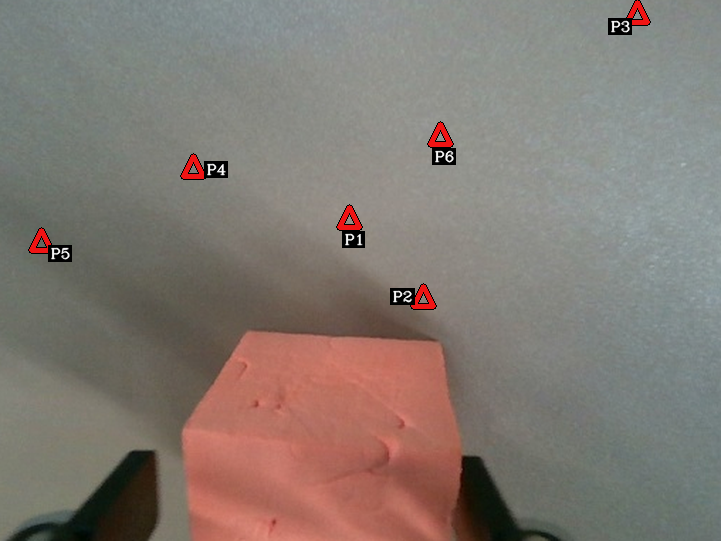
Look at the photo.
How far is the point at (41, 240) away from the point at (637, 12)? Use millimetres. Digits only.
185
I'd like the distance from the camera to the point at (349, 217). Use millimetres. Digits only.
164
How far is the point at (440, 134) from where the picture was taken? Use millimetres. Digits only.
156
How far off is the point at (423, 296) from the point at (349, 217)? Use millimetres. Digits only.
33
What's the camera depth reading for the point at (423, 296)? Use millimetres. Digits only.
169
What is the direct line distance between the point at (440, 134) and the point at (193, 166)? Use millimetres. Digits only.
73
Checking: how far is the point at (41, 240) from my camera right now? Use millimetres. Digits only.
173
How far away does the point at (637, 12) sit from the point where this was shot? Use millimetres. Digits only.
145
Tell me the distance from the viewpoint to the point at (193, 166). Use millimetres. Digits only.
163
